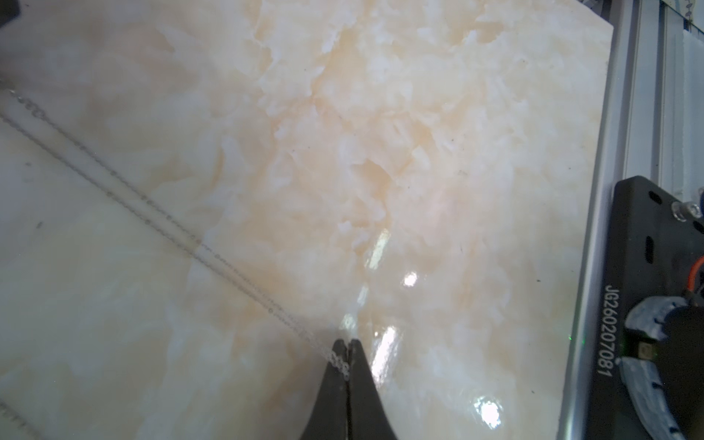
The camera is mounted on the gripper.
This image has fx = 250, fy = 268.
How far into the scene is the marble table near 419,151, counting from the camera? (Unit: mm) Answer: I'd estimate 132 mm.
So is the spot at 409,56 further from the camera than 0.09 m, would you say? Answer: yes
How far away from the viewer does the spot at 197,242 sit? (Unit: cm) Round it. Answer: Close to 10 cm.
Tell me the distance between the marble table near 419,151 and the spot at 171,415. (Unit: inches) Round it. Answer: 6 in or so.
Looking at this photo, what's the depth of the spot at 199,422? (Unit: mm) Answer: The spot at 199,422 sits about 86 mm away.
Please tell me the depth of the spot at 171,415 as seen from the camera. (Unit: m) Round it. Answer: Its depth is about 0.08 m.
